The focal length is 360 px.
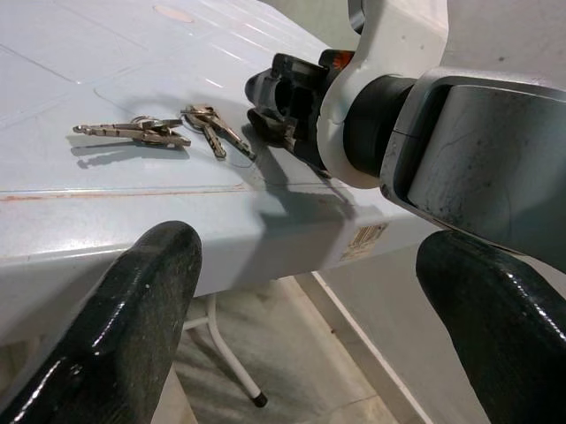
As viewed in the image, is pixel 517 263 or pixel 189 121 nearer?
pixel 517 263

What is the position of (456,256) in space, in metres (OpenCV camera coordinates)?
(0.041, 0.010, 0.086)

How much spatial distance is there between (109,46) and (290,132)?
0.16 m

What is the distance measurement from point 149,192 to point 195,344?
32.80 inches

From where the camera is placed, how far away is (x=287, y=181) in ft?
0.70

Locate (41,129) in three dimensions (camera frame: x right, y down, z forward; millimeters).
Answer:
(-108, -37, 157)

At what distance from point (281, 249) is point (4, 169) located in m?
0.12

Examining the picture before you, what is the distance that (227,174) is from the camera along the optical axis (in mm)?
190

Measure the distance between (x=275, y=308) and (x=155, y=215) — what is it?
956mm

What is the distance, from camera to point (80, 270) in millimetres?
121

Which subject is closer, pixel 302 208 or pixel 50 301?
pixel 50 301

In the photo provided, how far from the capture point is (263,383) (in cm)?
89.3

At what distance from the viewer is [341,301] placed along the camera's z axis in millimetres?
1069

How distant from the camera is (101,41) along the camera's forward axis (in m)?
0.27

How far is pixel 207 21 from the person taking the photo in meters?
0.46

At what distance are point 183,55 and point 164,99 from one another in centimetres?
11.2

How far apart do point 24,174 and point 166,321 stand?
9.9 centimetres

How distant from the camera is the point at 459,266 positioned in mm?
84

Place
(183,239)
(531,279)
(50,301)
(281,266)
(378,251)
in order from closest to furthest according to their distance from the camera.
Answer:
(531,279) < (183,239) < (50,301) < (281,266) < (378,251)

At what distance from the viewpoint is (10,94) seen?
0.557ft

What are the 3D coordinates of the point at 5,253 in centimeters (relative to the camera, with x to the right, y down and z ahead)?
(-8.5, 1.2, 10.8)

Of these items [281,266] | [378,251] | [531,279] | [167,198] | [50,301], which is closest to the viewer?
[531,279]
